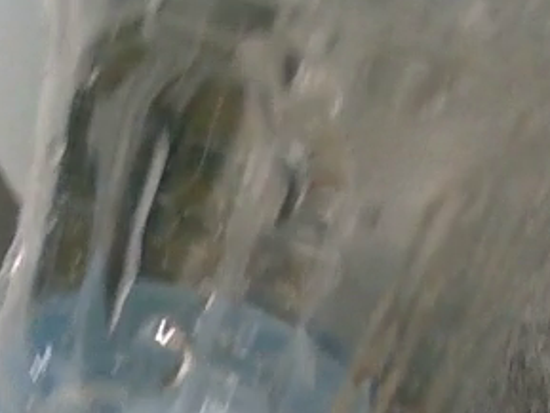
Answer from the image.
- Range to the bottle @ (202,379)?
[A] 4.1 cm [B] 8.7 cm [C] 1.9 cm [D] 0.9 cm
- [B] 8.7 cm
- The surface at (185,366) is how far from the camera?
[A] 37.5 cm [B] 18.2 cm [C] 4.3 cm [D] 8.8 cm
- [D] 8.8 cm
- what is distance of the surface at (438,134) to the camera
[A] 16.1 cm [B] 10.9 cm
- [B] 10.9 cm
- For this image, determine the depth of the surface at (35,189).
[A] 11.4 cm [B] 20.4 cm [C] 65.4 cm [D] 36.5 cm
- [A] 11.4 cm
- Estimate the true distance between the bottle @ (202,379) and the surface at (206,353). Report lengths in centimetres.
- 0.3 cm
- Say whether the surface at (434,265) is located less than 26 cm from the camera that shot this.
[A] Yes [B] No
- [A] Yes
